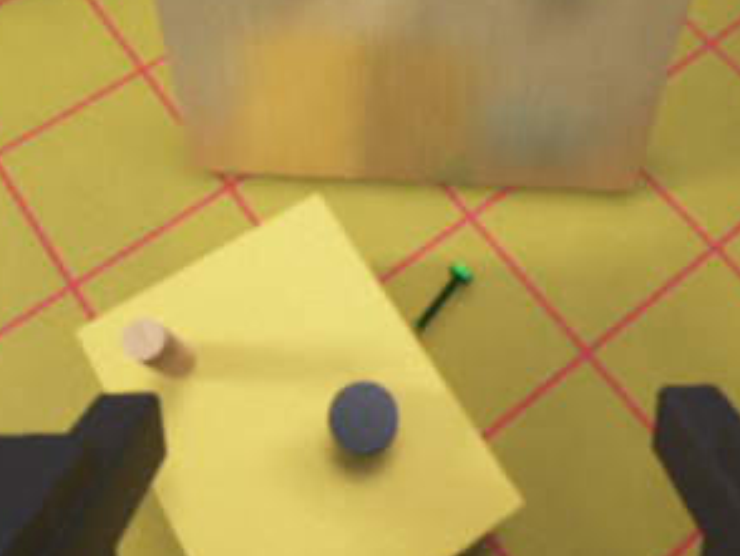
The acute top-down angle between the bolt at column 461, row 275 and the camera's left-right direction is 51 degrees.
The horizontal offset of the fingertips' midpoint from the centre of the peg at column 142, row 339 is 2 inches.
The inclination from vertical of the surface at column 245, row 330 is 90 degrees.
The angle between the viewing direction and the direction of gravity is 18 degrees.
